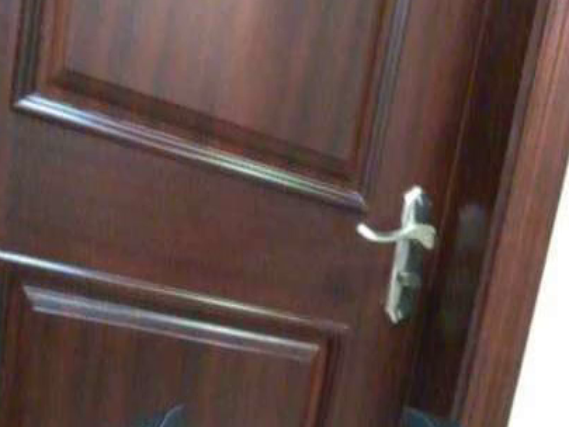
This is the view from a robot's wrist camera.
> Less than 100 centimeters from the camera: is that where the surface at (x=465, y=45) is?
Yes.
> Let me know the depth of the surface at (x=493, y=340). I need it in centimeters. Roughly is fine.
57 centimeters.
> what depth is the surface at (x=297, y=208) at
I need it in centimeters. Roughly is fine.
59 centimeters.
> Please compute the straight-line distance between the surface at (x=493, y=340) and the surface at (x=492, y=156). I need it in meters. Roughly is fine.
0.17 meters.
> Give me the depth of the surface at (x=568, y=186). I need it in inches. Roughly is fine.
23 inches.
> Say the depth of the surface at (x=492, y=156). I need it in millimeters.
594 millimeters.
